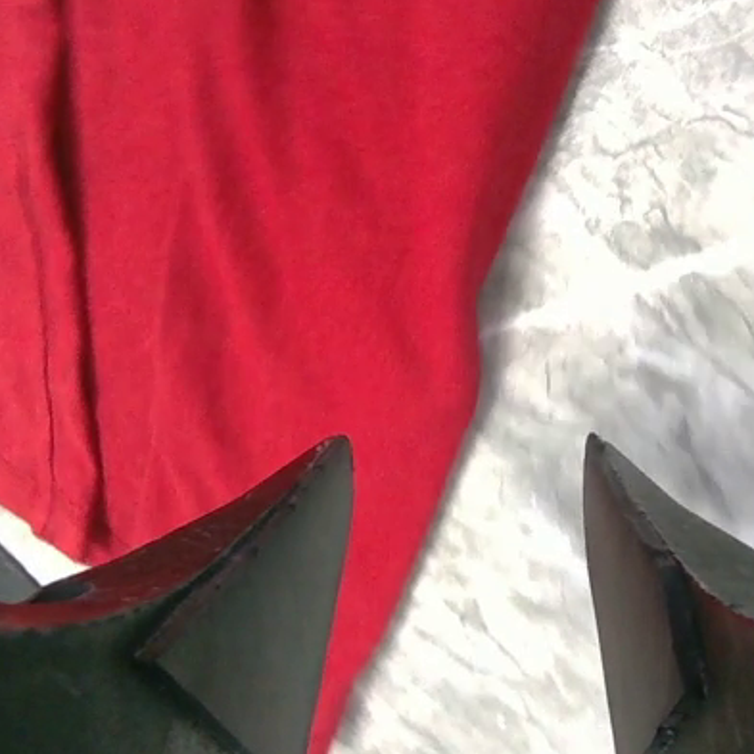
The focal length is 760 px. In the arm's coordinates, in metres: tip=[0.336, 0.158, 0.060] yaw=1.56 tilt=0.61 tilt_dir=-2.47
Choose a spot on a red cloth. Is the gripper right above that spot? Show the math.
Red cloth: at (196, 160)
Going straight down, the gripper lands at: (538, 376)
Offset right in the picture ≈ -0.094 m
Offset up in the picture ≈ 0.046 m
Picture right, in the arm's axes = (cos(yaw), sin(yaw)) = (cos(1.56), sin(1.56)) = (0.011, 1.000)
Picture up, in the arm's axes = (-sin(yaw), cos(yaw)) = (-1.000, 0.011)
Move = offset right * picture right + offset up * picture up = -0.094 * (0.011, 1.000) + 0.046 * (-1.000, 0.011) = (-0.047, -0.093) m
Target = tip + move = (0.336, 0.158) + (-0.047, -0.093) = (0.289, 0.065) m
Length of the move = sqrt((-0.047)^2 + (-0.093)^2) = 0.104 m
Lined up (within 0.02 m)? 0.104 >= 0.02, so no
